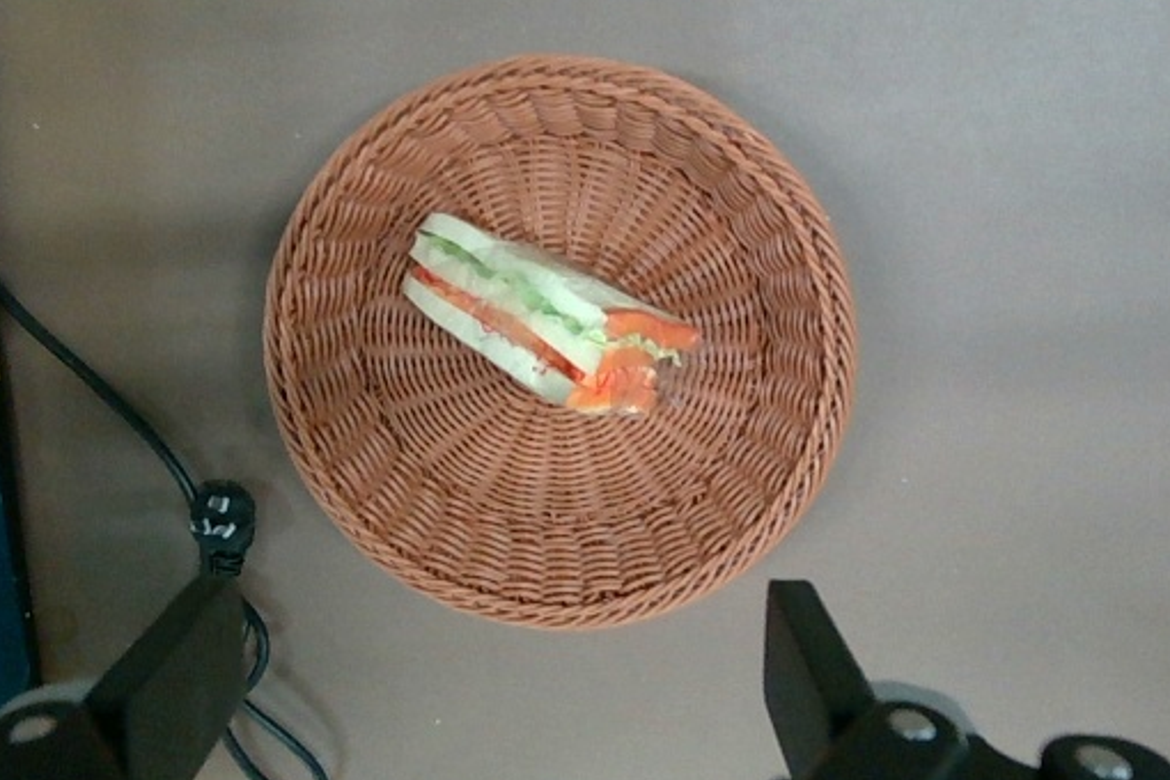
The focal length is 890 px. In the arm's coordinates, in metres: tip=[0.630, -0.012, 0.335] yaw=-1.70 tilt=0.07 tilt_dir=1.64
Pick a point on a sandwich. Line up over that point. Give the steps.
Sandwich: pixel (537, 322)
Spot straight below the gripper: (578, 347)
Gap right in the image ≈ -0.018 m
Gap up in the image ≈ 0.006 m
Image right, in the arm's axes = (cos(yaw), sin(yaw)) = (cos(-1.70), sin(-1.70)) = (-0.129, -0.992)
Image up, in the arm's axes = (-sin(yaw), cos(yaw)) = (0.992, -0.129)
Move = gap right × image right + gap up × image up = -0.018 × (-0.129, -0.992) + 0.006 × (0.992, -0.129) = (0.008, 0.017) m
Goal = tip + move = (0.630, -0.012) + (0.008, 0.017) = (0.638, 0.005) m
Length of the move = √(0.008² + 0.017²) = 0.019 m
Lined up before the move (within 0.02 m)? 0.019 < 0.02, so yes
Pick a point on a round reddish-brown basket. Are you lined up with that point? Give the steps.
Round reddish-brown basket: pixel (308, 411)
Spot straight below the gripper: (578, 347)
Gap right in the image ≈ -0.146 m
Gap up in the image ≈ -0.054 m
Image right, in the arm's axes = (cos(yaw), sin(yaw)) = (cos(-1.70), sin(-1.70)) = (-0.129, -0.992)
Image up, in the arm's axes = (-sin(yaw), cos(yaw)) = (0.992, -0.129)
Move = gap right × image right + gap up × image up = -0.146 × (-0.129, -0.992) + (-0.054) × (0.992, -0.129) = (-0.035, 0.152) m
Goal = tip + move = (0.630, -0.012) + (-0.035, 0.152) = (0.595, 0.140) m
Length of the move = √((-0.035)² + 0.152²) = 0.156 m
Lined up (within 0.02 m)? 0.156 ≥ 0.02, so no
